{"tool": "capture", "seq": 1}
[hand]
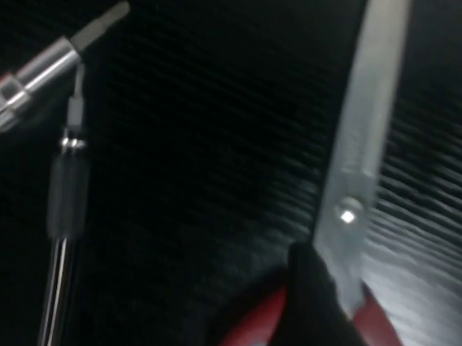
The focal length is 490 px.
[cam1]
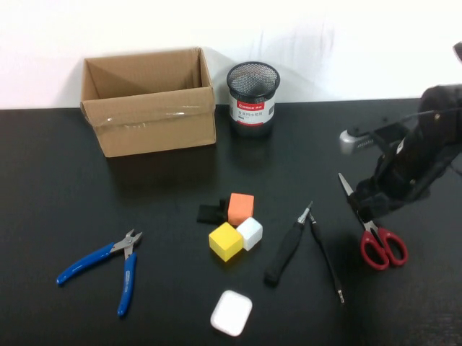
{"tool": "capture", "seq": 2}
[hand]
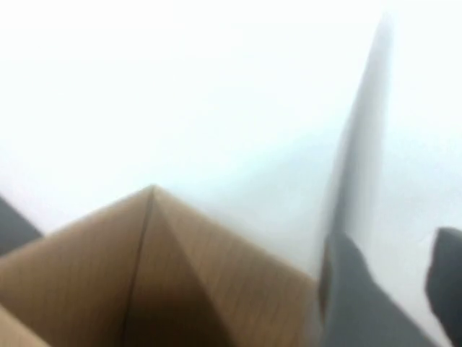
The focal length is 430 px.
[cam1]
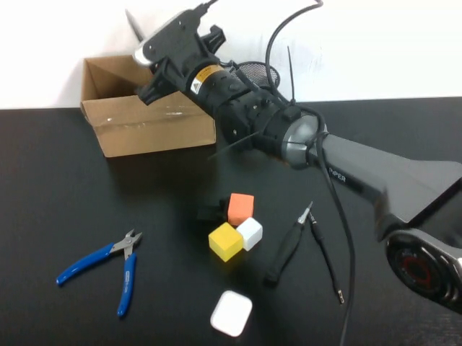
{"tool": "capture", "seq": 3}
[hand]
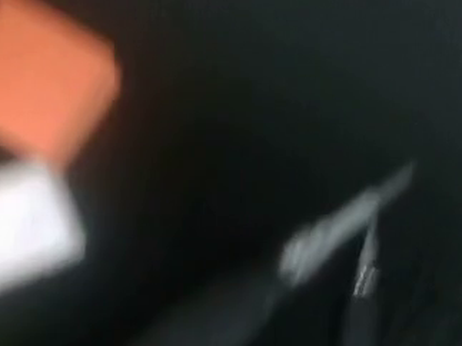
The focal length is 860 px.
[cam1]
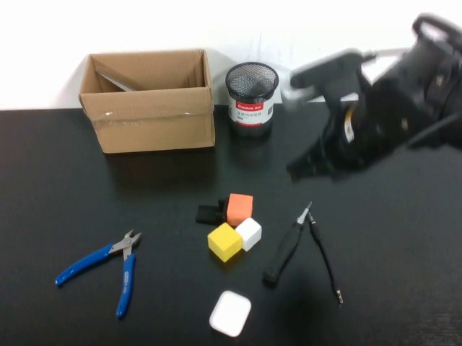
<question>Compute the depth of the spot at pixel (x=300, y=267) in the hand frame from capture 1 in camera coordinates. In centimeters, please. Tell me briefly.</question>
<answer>Somewhere near 10.2 cm.</answer>
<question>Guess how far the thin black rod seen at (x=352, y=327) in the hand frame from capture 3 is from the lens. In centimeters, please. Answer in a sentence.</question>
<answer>That's 25.2 cm.</answer>
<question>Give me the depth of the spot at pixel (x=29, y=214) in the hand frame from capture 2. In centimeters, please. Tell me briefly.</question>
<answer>Close to 35.7 cm.</answer>
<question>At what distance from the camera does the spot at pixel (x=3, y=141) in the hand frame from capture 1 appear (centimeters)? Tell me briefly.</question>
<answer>Roughly 12.7 cm from the viewpoint.</answer>
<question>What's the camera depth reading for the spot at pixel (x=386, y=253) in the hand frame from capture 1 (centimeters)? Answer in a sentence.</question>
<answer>The depth is 13.8 cm.</answer>
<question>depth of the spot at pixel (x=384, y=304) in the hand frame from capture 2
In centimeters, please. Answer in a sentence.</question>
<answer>I'd say 8.0 cm.</answer>
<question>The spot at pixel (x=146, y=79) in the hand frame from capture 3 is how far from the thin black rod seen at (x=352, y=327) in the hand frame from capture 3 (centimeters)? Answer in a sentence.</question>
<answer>They're about 9.5 cm apart.</answer>
